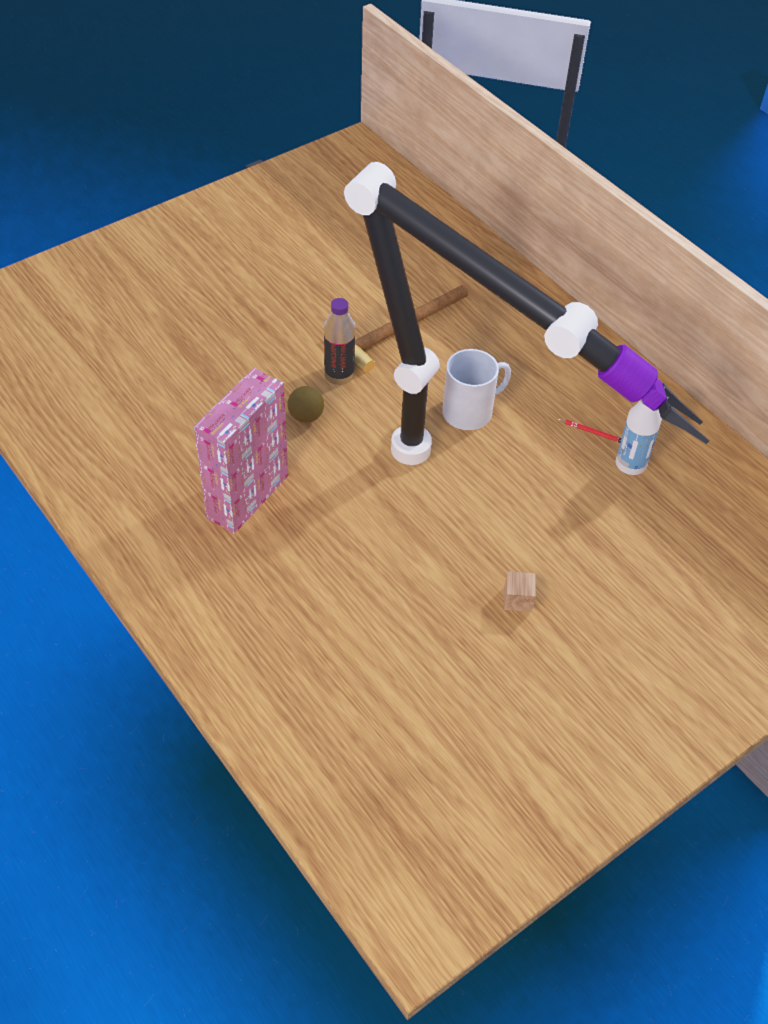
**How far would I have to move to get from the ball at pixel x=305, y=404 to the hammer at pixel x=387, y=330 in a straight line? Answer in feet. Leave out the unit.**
0.9

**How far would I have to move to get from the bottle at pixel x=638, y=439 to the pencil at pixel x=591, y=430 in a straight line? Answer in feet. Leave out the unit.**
0.4

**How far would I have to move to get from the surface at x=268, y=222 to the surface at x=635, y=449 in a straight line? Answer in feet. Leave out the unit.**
3.0

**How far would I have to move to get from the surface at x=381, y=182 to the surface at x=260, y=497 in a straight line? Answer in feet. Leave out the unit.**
1.9

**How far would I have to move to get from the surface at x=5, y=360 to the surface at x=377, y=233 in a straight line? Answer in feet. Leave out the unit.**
2.7

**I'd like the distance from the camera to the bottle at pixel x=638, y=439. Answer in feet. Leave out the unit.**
6.6

